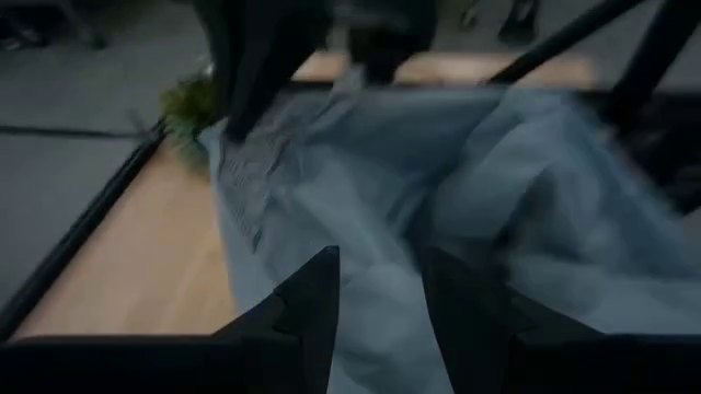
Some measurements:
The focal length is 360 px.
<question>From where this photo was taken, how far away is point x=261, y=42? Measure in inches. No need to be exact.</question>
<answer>Looks like 7 in.</answer>
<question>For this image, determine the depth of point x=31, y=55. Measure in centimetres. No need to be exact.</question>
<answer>292 cm from the camera.</answer>
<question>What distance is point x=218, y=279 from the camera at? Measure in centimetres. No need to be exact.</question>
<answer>Roughly 44 cm.</answer>
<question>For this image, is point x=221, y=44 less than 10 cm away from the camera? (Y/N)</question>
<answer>N</answer>
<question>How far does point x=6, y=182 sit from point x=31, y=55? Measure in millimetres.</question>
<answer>About 1603 mm.</answer>
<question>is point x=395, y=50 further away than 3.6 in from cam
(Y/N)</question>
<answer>Y</answer>
